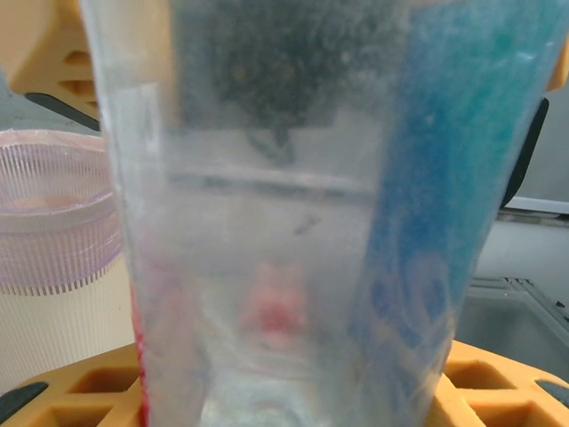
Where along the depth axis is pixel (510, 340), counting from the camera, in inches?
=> about 27.6 in
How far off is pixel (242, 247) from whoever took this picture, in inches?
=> about 2.2 in
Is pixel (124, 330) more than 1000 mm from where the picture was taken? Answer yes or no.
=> no
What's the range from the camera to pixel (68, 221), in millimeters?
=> about 335 mm
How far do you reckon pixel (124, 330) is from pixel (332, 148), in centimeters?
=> about 52.4 cm
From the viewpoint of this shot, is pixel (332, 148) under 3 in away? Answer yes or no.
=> yes
